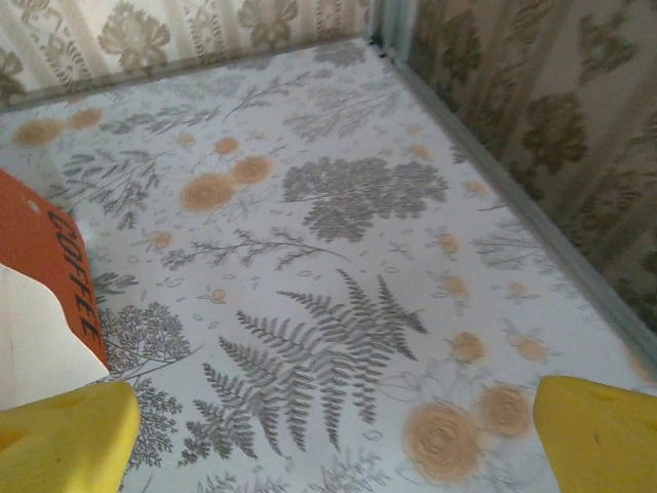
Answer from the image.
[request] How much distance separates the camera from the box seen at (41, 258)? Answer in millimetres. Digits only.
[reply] 214
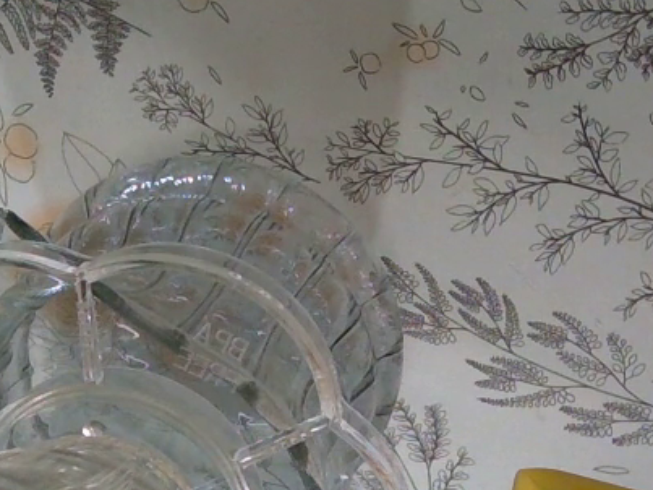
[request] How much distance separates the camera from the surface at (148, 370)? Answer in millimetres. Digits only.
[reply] 91
